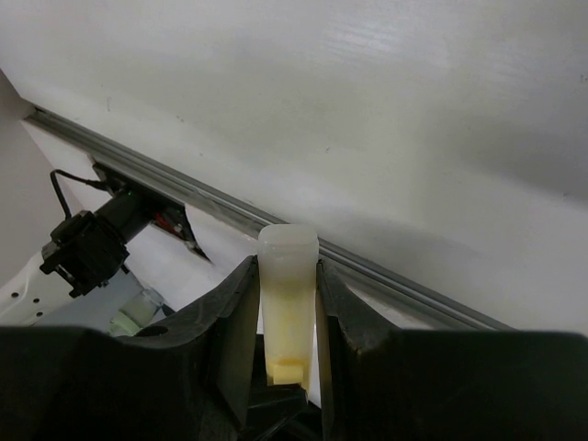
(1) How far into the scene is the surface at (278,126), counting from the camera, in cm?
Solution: 27.5 cm
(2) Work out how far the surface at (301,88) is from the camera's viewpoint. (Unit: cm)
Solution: 23.7 cm
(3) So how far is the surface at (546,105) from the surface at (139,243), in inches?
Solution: 29.1 in
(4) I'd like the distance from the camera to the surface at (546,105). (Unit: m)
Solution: 0.164 m
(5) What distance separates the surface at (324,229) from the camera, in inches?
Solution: 13.1 in
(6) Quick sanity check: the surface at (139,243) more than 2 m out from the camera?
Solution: No
